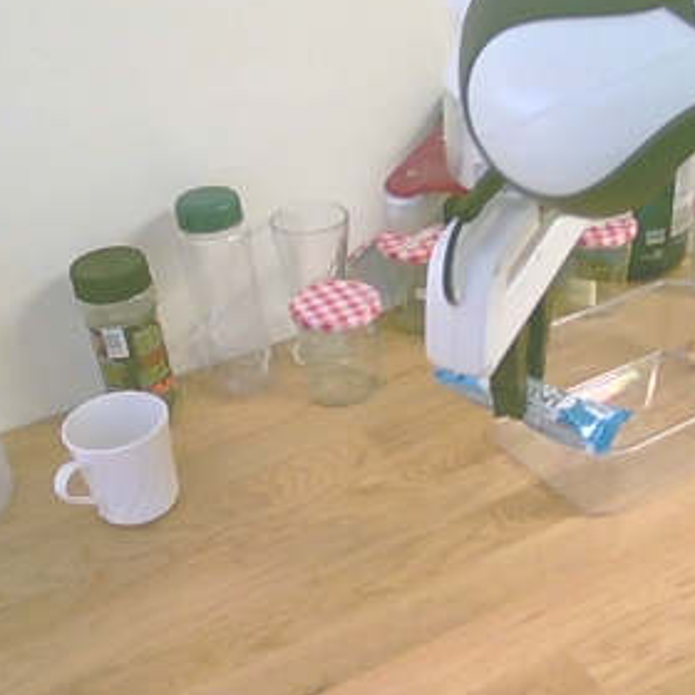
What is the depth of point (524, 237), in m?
0.511
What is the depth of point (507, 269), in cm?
50.8
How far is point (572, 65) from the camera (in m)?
0.337
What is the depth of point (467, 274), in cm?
48.2
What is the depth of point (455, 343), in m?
0.507
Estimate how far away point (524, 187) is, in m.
0.383
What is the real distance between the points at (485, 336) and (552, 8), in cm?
18.9
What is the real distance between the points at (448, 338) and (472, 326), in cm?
1.7
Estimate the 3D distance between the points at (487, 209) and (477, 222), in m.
0.012
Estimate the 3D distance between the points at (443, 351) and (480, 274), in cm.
5.2
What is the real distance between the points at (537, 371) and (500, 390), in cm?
3.1
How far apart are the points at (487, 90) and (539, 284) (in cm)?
20.5
